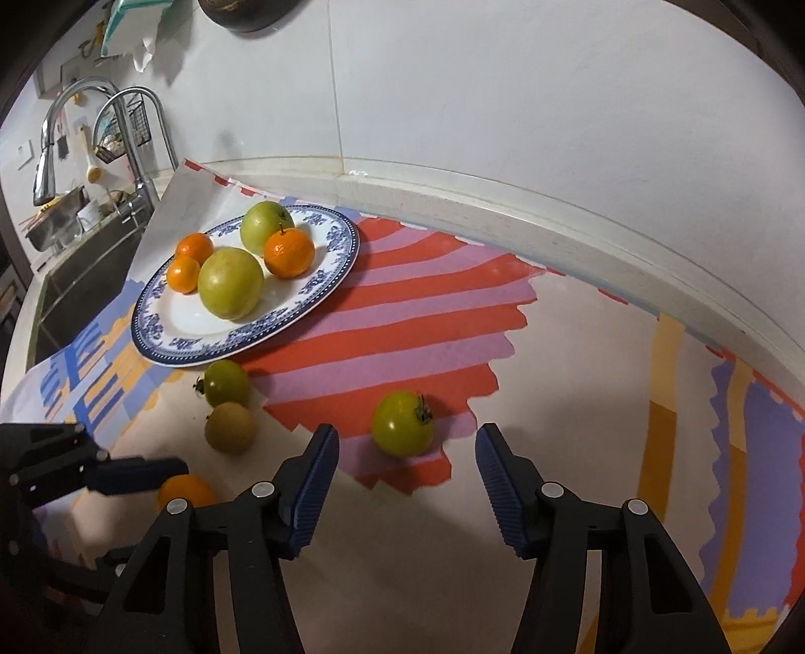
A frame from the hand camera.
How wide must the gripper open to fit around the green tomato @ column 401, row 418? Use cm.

That'd be about 3 cm.

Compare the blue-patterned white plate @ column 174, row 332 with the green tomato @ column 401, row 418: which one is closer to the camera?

The green tomato is closer.

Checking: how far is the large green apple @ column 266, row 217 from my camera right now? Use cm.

The large green apple @ column 266, row 217 sits about 22 cm away.

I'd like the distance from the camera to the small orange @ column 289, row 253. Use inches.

About 8 in.

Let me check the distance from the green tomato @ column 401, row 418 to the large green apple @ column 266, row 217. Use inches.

About 8 in apart.

